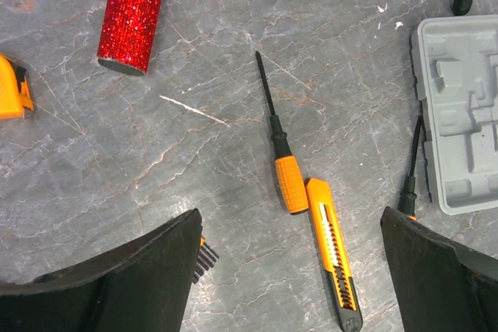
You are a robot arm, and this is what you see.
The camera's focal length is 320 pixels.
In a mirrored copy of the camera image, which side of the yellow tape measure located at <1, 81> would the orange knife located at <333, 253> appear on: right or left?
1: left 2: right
1
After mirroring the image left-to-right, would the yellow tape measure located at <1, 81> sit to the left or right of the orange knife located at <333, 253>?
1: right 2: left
1
